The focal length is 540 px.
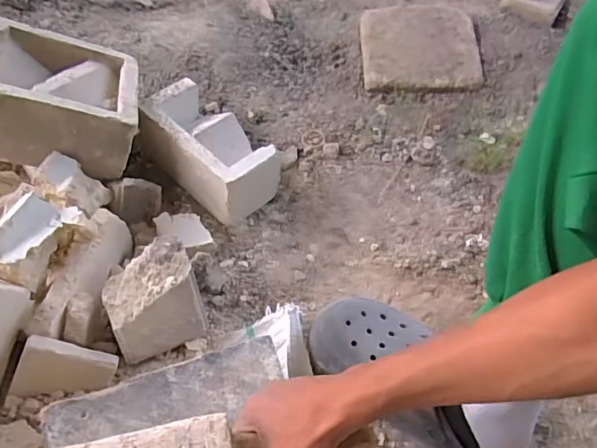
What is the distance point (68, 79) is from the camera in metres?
0.70

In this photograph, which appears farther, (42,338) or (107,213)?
(107,213)

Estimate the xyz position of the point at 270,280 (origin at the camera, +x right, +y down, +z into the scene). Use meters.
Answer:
(-0.038, 0.077, 0.728)

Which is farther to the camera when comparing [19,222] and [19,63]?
[19,63]

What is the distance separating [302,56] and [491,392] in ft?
2.53

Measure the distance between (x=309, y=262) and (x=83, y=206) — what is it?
30.5 cm

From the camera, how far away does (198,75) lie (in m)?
0.91

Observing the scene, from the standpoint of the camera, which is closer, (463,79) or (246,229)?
(246,229)

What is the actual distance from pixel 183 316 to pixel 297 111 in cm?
42.2

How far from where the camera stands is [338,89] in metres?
0.92

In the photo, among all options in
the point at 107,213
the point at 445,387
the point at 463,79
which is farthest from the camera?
the point at 463,79

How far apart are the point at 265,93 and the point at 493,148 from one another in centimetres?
38.9

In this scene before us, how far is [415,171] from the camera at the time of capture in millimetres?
841

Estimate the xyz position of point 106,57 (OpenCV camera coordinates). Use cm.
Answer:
(-27.7, -24.0, 77.8)

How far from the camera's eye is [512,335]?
35.5 centimetres

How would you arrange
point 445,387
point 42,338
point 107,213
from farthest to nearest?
point 107,213
point 42,338
point 445,387

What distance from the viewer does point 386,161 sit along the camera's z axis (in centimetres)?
84.8

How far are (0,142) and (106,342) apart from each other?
27.7 centimetres

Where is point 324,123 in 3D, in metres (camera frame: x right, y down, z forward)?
(0.042, -0.164, 0.879)

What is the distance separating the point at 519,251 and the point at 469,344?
117mm

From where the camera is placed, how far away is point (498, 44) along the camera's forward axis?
0.97 m

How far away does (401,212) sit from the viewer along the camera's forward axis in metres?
0.80

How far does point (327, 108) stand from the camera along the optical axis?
2.945 feet
